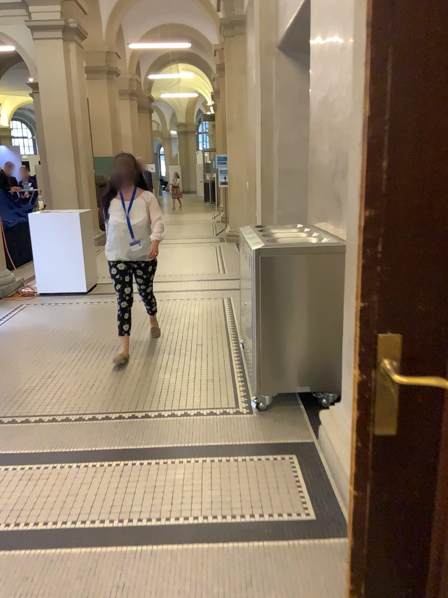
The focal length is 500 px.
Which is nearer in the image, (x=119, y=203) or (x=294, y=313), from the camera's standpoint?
(x=294, y=313)

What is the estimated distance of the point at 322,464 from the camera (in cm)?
245

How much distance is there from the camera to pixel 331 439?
246cm

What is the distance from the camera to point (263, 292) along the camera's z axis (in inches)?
110

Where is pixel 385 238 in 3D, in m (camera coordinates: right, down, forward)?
(0.33, -0.11, 1.02)

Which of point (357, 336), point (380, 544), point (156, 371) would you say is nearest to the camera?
point (357, 336)

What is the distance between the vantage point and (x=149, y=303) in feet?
13.0

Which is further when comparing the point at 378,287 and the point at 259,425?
the point at 259,425

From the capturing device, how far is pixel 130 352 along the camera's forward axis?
4.06 m

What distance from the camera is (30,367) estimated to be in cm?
384

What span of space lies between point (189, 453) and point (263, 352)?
2.26 ft

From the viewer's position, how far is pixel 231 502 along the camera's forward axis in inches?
86.8

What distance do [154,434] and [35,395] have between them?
3.40 feet

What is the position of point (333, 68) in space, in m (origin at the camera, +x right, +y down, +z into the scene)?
(0.66, -1.34, 2.97)

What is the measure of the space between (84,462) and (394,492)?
6.08ft

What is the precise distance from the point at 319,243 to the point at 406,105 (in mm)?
1847

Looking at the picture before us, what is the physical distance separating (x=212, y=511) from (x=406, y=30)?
6.29 ft

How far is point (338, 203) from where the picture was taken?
2.96 metres

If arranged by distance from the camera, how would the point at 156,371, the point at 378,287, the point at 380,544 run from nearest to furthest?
the point at 378,287, the point at 380,544, the point at 156,371

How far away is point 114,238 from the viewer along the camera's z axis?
155 inches

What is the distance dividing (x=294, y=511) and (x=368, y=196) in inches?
62.8

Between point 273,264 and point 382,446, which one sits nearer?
point 382,446

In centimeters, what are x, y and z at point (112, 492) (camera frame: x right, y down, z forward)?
(-51, 92, 229)
